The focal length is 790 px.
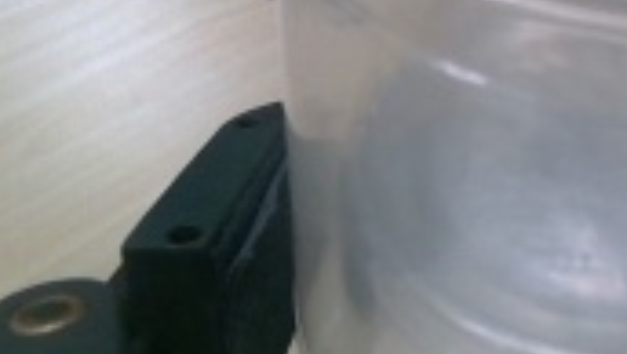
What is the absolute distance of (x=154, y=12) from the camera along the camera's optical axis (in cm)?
39.7

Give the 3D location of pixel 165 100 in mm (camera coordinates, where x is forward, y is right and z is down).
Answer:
(353, -61, -33)

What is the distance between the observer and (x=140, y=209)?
12.37 inches

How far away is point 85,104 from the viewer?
355mm

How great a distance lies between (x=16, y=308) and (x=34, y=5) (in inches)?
14.22

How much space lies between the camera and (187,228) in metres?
0.07

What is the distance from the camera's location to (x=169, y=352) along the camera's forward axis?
7.6 centimetres

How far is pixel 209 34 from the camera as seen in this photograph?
38.3 cm

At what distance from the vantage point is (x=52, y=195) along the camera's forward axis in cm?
32.2

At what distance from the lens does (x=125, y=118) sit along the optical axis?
34.8cm

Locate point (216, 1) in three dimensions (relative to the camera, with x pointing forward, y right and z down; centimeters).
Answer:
(40.0, -4.6, -8.7)

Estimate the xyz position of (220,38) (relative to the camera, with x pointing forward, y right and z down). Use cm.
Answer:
(38.1, -4.2, -6.5)

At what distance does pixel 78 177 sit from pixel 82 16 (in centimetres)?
10.5

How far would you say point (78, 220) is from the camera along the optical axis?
313 millimetres
